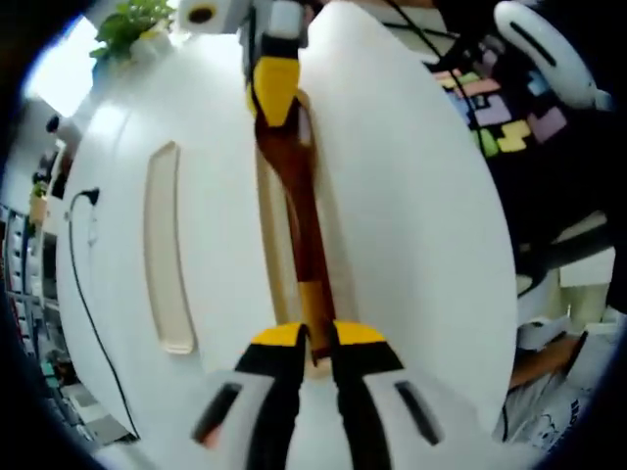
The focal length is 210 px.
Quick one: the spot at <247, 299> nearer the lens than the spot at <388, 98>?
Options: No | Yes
Yes

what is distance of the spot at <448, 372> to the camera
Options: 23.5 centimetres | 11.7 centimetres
11.7 centimetres

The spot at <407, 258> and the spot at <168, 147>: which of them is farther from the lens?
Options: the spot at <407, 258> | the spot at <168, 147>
the spot at <168, 147>

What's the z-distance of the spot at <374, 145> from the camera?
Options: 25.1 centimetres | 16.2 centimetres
16.2 centimetres

